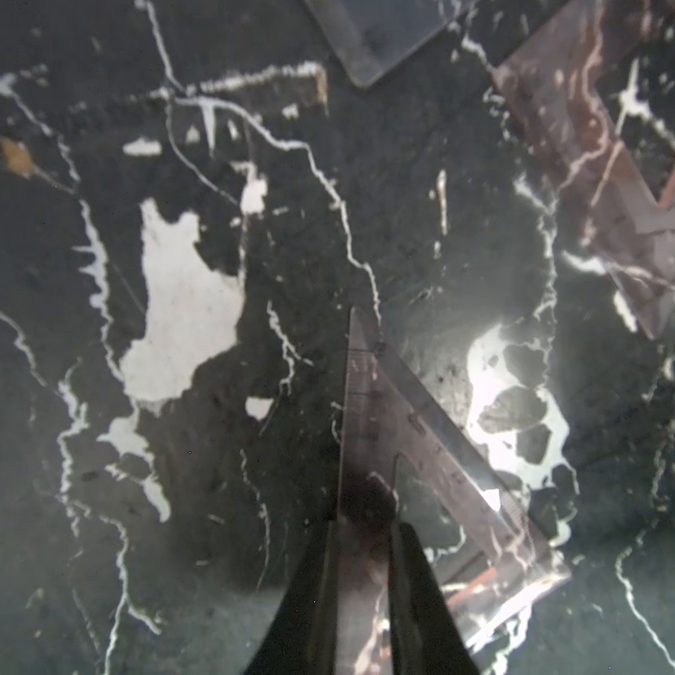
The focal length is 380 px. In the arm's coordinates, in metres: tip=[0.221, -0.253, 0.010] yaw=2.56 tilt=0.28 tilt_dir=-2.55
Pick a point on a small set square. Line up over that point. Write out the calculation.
Small set square: pixel (423, 445)
Spot straight below the gripper: (365, 538)
Gap right in the picture ≈ 0.014 m
Gap up in the picture ≈ 0.024 m
Picture right, in the arm's axes = (cos(yaw), sin(yaw)) = (cos(2.56), sin(2.56)) = (-0.836, 0.549)
Picture up, in the arm's axes = (-sin(yaw), cos(yaw)) = (-0.549, -0.836)
Move = gap right × picture right + gap up × picture up = 0.014 × (-0.836, 0.549) + 0.024 × (-0.549, -0.836) = (-0.025, -0.012) m
Goal = tip + move = (0.221, -0.253) + (-0.025, -0.012) = (0.196, -0.265) m
Distance to move = √((-0.025)² + (-0.012)²) = 0.028 m
Lined up before moving (within 0.02 m)? 0.028 ≥ 0.02, so no
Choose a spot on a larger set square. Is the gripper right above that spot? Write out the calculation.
Larger set square: pixel (568, 145)
Spot straight below the gripper: (365, 538)
Gap right in the picture ≈ 0.044 m
Gap up in the picture ≈ 0.088 m
Picture right, in the arm's axes = (cos(yaw), sin(yaw)) = (cos(2.56), sin(2.56)) = (-0.836, 0.549)
Picture up, in the arm's axes = (-sin(yaw), cos(yaw)) = (-0.549, -0.836)
Move = gap right × picture right + gap up × picture up = 0.044 × (-0.836, 0.549) + 0.088 × (-0.549, -0.836) = (-0.085, -0.049) m
Goal = tip + move = (0.221, -0.253) + (-0.085, -0.049) = (0.136, -0.302) m
Distance to move = √((-0.085)² + (-0.049)²) = 0.098 m
Lined up (within 0.02 m)? 0.098 ≥ 0.02, so no
